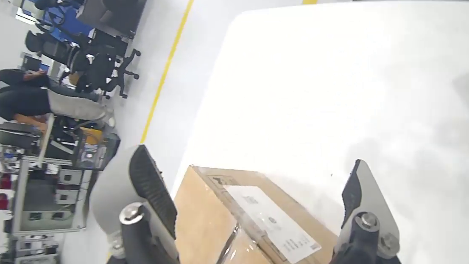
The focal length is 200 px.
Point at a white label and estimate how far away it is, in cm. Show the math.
Position in the image: (294, 243)
Edge pixels: (233, 185), (307, 256)
Size in the image = √((307 - 233)² + (256 - 185)²) = 103 px
Actual size ≈ 12.9 cm
Distance from the camera = focal length × actual size / size in the image = 200 × 12.9 / 103 = 25.0 cm
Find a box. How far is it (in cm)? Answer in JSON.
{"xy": [238, 226], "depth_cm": 21.4}
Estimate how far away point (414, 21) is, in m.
0.274
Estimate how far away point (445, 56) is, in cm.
24.9
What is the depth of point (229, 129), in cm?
47.8
